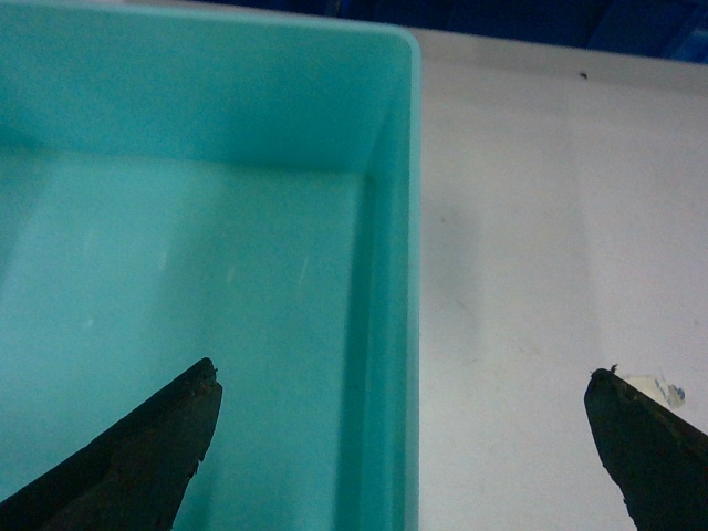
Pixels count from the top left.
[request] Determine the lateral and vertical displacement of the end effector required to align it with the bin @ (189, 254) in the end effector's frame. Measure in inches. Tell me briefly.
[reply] Shift 4.3in to the left and 1.9in down.
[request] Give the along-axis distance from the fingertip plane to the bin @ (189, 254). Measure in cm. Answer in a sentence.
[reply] Ignoring sideways offset, the bin @ (189, 254) is ahead of the fingertips along the gripper's pointing direction by 14.8cm.
